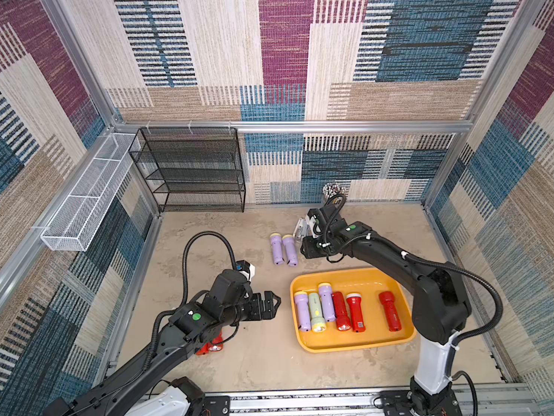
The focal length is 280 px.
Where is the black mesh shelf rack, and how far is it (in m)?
(185, 167), 1.110 m
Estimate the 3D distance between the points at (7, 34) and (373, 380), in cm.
119.0
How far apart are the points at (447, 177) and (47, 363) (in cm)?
140.0
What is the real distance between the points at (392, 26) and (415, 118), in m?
0.313
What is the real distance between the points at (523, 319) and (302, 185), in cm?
83.5
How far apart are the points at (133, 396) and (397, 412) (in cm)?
64.5
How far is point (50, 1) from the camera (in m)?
0.679
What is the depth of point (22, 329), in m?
0.623
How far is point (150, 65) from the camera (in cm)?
81.5
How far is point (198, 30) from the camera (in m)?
0.748
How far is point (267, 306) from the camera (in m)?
0.684
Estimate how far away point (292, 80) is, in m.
0.857
